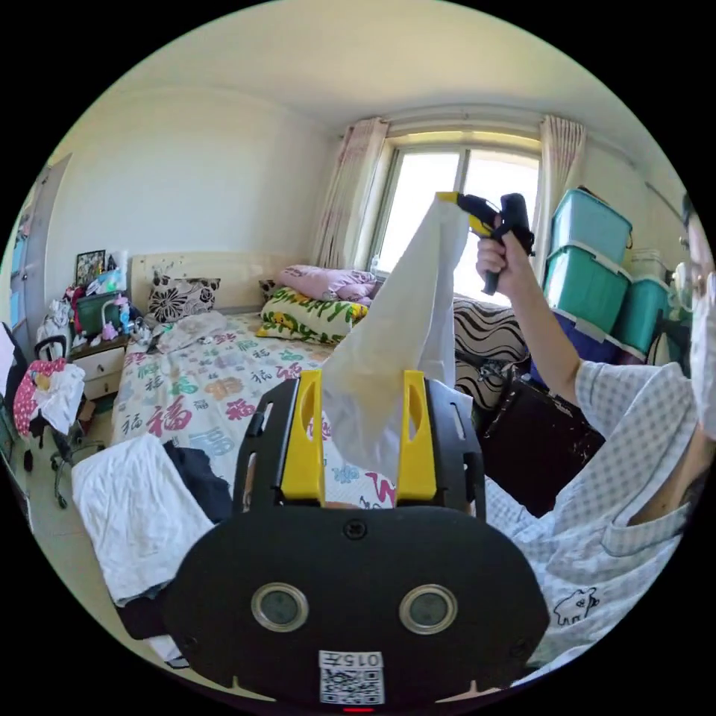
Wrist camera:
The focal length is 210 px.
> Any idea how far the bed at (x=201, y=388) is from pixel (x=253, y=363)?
0.34 m
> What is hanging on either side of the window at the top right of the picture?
Light-coloured curtains
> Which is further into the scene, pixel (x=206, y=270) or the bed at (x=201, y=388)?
Pixel (x=206, y=270)
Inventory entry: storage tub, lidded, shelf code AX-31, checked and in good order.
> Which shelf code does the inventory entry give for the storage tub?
AX-31
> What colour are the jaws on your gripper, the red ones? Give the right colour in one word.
Yellow
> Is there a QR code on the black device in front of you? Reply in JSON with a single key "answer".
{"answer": "yes"}
